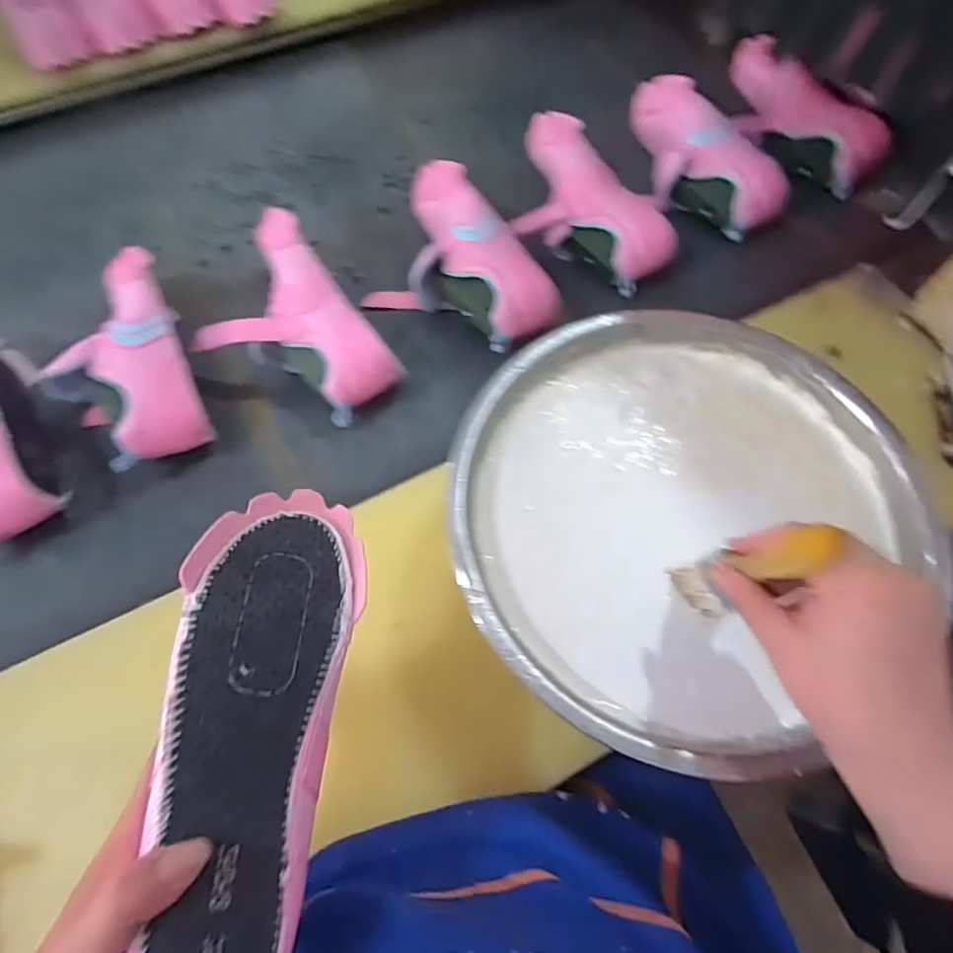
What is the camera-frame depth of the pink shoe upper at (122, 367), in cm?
56.7
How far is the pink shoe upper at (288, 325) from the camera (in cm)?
58.2
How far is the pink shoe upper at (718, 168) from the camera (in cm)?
71.3
